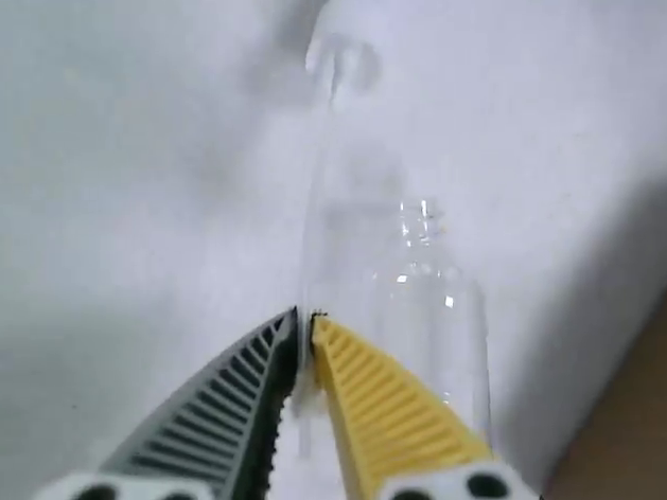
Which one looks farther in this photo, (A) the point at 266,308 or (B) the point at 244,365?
(A) the point at 266,308

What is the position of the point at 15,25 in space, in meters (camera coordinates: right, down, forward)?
(-0.108, -0.076, 0.162)

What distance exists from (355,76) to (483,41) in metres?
0.048

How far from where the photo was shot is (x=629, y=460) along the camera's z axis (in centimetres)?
17.0

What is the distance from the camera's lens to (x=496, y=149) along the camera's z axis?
17.7 centimetres

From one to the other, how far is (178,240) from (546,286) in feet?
0.453

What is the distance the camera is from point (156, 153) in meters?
0.168

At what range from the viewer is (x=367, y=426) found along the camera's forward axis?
3.74 inches

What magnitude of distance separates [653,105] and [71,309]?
227 mm

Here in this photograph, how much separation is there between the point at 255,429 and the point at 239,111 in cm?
11.6

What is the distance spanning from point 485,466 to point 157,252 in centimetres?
13.2

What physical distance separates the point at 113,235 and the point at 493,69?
0.149m

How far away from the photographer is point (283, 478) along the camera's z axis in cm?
18.0

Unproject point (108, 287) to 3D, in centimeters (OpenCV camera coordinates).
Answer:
(-8.0, 1.3, 17.1)

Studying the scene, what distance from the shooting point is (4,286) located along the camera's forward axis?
6.63 inches

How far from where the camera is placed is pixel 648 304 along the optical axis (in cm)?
18.6

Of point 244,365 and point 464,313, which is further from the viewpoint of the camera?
point 464,313

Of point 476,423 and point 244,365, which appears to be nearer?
point 244,365

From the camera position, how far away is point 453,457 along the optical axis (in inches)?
3.31

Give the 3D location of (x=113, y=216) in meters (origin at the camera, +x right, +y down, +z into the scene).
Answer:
(-0.077, -0.012, 0.169)

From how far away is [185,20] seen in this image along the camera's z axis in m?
0.166
